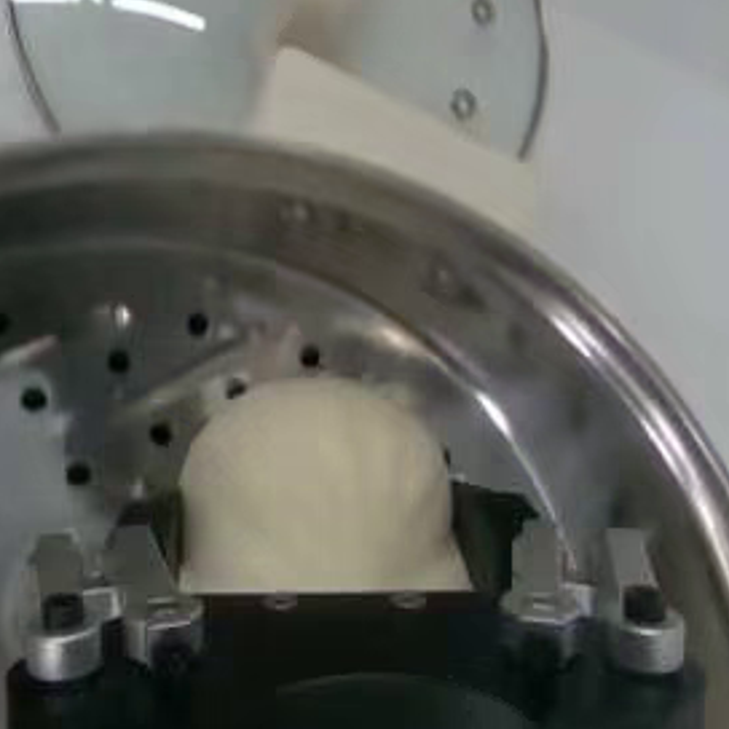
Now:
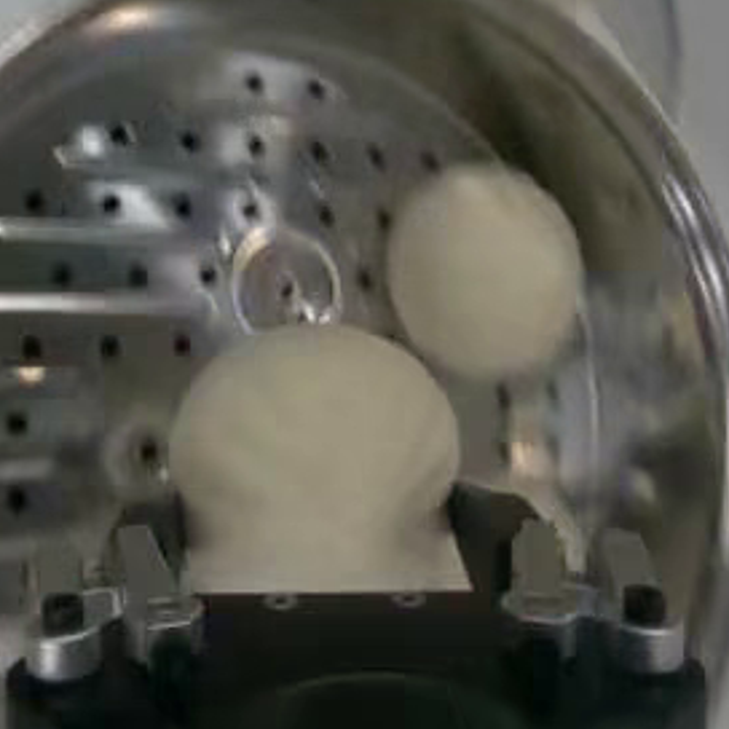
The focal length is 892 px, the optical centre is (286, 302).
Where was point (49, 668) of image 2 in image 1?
on the gripper
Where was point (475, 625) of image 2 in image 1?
on the gripper
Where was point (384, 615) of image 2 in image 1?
on the gripper
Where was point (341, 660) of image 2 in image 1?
on the gripper
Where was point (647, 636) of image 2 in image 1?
on the gripper
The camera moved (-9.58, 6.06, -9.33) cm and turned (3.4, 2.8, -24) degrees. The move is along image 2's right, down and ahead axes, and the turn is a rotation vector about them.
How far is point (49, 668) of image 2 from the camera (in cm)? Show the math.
In image 1: it moves with the camera, so can't triangulate
Depth ≈ 14.4 cm
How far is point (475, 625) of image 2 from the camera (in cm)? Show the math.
In image 1: it moves with the camera, so can't triangulate
Depth ≈ 15.6 cm
